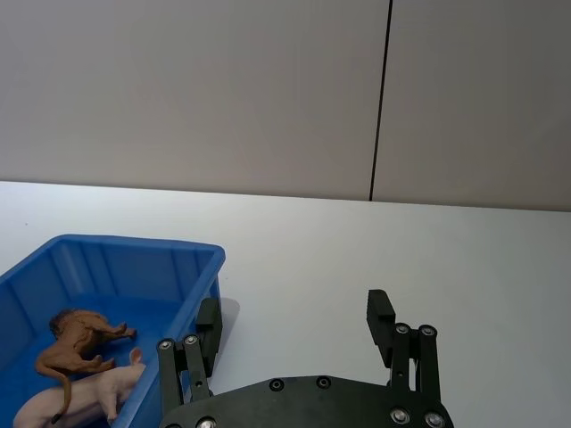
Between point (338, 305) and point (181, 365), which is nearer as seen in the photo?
point (181, 365)

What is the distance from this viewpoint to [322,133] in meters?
0.53

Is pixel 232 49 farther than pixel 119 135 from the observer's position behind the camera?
No

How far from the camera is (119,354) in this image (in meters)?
0.30

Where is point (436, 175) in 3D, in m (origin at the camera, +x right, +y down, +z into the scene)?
(0.231, -0.060, 0.531)

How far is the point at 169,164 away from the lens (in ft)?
1.95

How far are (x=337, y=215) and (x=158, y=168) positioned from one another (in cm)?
31.5

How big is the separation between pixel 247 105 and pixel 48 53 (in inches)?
12.35

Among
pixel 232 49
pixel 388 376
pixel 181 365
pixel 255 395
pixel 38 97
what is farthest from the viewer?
pixel 38 97

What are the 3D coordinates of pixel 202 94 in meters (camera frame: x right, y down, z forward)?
(-0.124, -0.182, 0.528)

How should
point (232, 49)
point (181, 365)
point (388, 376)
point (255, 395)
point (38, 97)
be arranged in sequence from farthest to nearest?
point (38, 97) → point (232, 49) → point (388, 376) → point (181, 365) → point (255, 395)

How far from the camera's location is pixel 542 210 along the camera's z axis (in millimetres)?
525

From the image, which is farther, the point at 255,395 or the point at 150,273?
the point at 150,273

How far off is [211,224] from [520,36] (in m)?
0.47

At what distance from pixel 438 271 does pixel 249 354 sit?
239 mm

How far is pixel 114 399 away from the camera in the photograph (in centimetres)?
23.8

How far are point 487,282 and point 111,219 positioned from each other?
505 mm

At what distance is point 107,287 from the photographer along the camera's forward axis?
0.36 meters

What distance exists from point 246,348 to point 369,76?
0.38 metres

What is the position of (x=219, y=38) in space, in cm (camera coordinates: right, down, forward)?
(-9.1, -24.5, 48.7)

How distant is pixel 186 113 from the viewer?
0.55m

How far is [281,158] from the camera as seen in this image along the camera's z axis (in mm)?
559

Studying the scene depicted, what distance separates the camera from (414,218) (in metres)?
0.51
